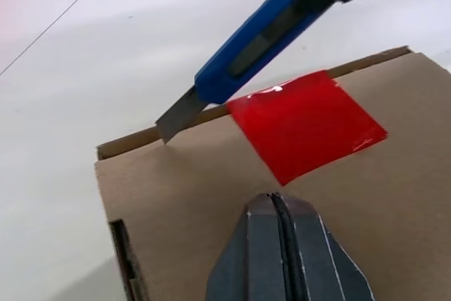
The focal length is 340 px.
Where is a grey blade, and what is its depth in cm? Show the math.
Location: (178, 116)
Edge pixels: (160, 136), (199, 98)
Size in pixels = √((199 − 160)² + (136 − 98)²) = 54 px
Actual size ≈ 2.2 cm
Distance from the camera = focal length × actual size ÷ size in pixels = 340 × 2.2 ÷ 54 = 13.9 cm
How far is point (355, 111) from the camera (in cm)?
13.9
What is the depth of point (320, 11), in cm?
10.9
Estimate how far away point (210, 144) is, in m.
0.130
